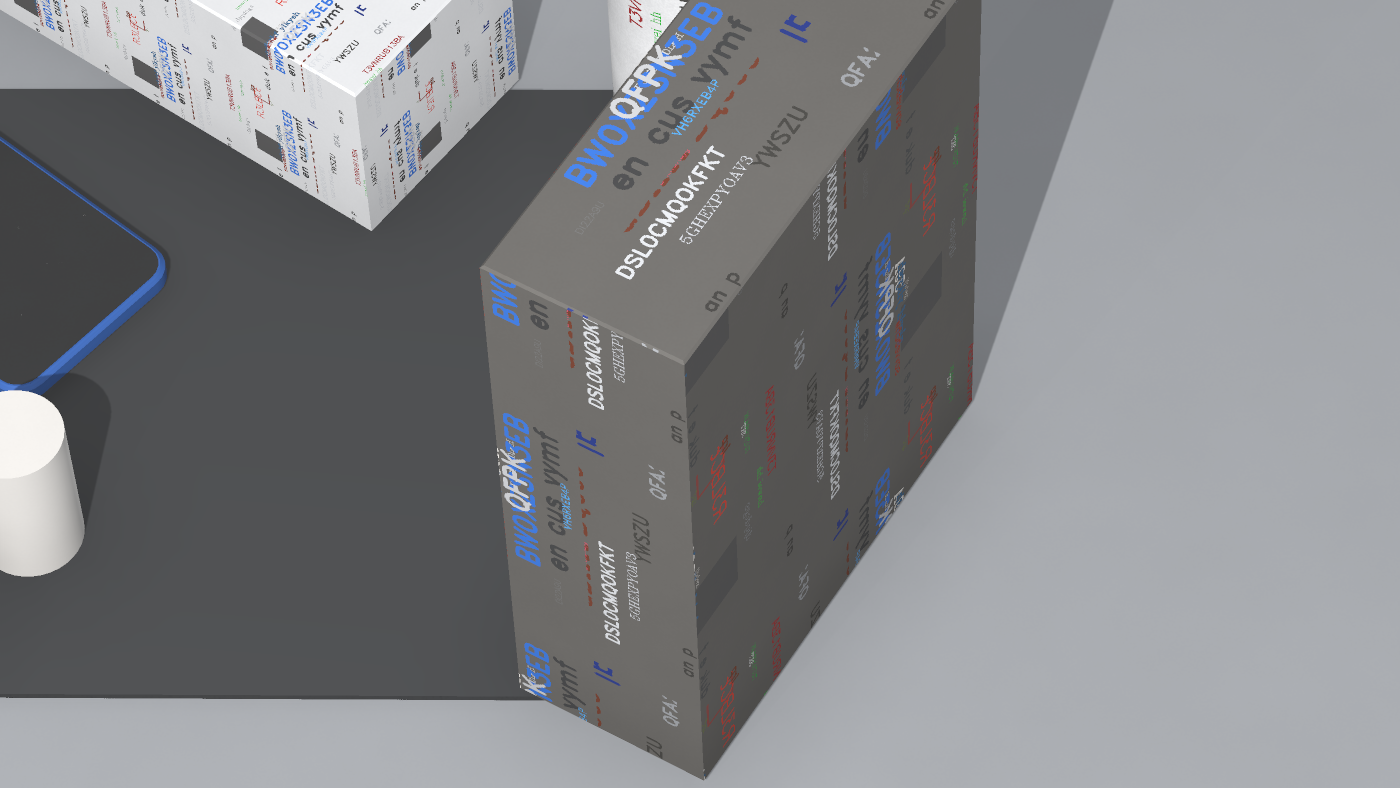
Q1. What's the range from the camera to the box at pixel <730, 351>? A rough figure will do.
A1. It's roughly 151 cm from the lens.

Q2. From this vantage point, how far off is the point at <905, 480>? A rough figure will do.
A2. Its depth is about 170 cm.

Q3. Find the real distance, not the image one, between the point at <681, 572> and the point at <1320, 410>. A rough figure will do.
A3. Close to 26 cm.

Q4. Along the viewing direction, how far away is the point at <1121, 538>? A rough figure will do.
A4. The camera is 170 cm from the point at <1121, 538>.

Q5. Can you tell how far the point at <322, 140> is from the camera? A rough figure will do.
A5. About 175 cm.

Q6. How far into the scene is the point at <689, 366>, counting from the camera? A rough figure will do.
A6. Its depth is about 149 cm.

Q7. If you measured straight from the box at pixel <730, 351> to the point at <1121, 538> with a ruler, what would you get? A rough figure will do.
A7. 24 cm or so.

Q8. How far into the scene is the point at <1320, 410>, counting from the camera? A rough figure will do.
A8. That's 173 cm.

